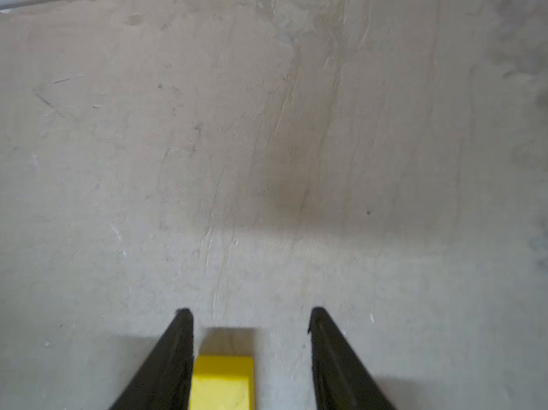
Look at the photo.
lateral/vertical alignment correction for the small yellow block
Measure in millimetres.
Slide 11 mm to the left and 53 mm down.
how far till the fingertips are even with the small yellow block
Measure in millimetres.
Around 6 mm forward.
